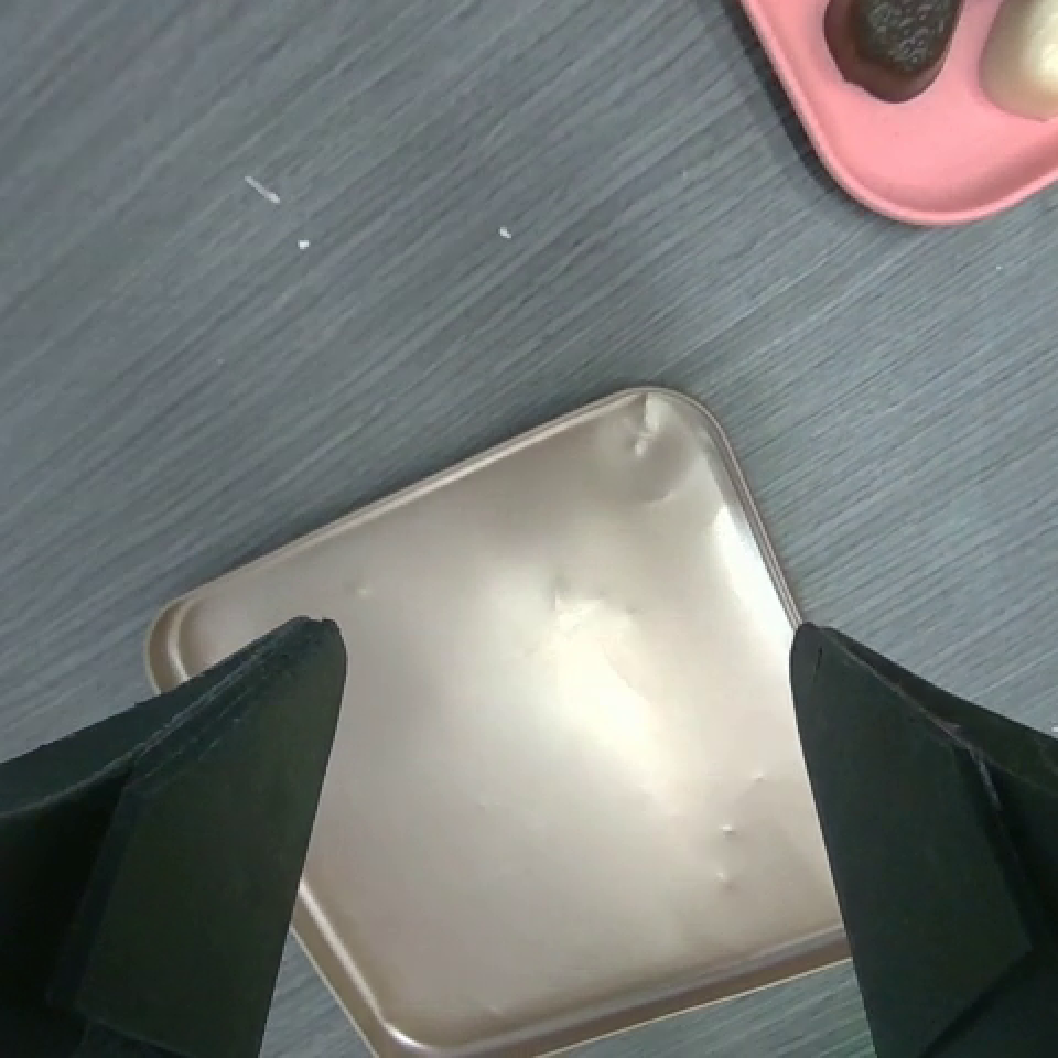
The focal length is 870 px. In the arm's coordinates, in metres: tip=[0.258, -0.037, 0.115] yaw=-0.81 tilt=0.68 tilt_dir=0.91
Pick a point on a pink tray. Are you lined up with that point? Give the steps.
Pink tray: pixel (942, 155)
Going straight down, the gripper lands at: (609, 528)
Offset right in the picture ≈ 0.082 m
Offset up in the picture ≈ 0.097 m
Picture right, in the arm's axes = (cos(yaw), sin(yaw)) = (cos(-0.81), sin(-0.81)) = (0.689, -0.724)
Picture up, in the arm's axes = (-sin(yaw), cos(yaw)) = (0.724, 0.689)
Move = offset right * picture right + offset up * picture up = 0.082 * (0.689, -0.724) + 0.097 * (0.724, 0.689) = (0.127, 0.007) m
New position = tip + move = (0.258, -0.037) + (0.127, 0.007) = (0.385, -0.030) m
Distance to move = sqrt(0.127^2 + 0.007^2) = 0.127 m
Lined up (within 0.02 m)? 0.127 >= 0.02, so no
